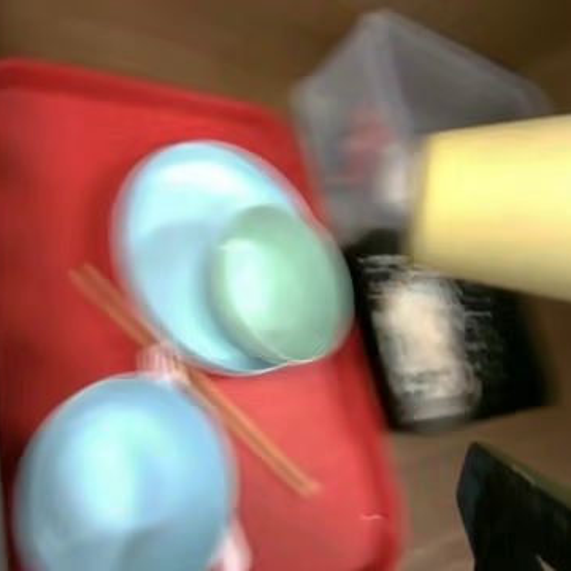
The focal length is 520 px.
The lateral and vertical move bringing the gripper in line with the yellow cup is 121 millimetres to the right and 21 millimetres up.
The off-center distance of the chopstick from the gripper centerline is 81 millimetres to the left.
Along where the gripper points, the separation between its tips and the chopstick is 237 millimetres.
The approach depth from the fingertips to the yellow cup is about 97 millimetres.
